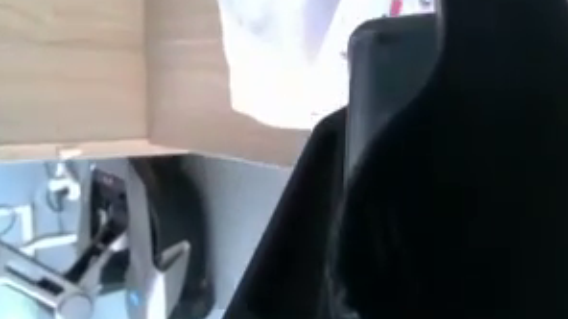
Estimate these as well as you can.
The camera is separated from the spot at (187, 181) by 194.2 cm.
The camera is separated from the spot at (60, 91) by 79.9 cm.
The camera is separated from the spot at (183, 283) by 196.1 cm.
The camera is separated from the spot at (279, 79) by 53.1 cm.
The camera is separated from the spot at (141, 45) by 84.1 cm.
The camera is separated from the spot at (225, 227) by 194.2 cm.
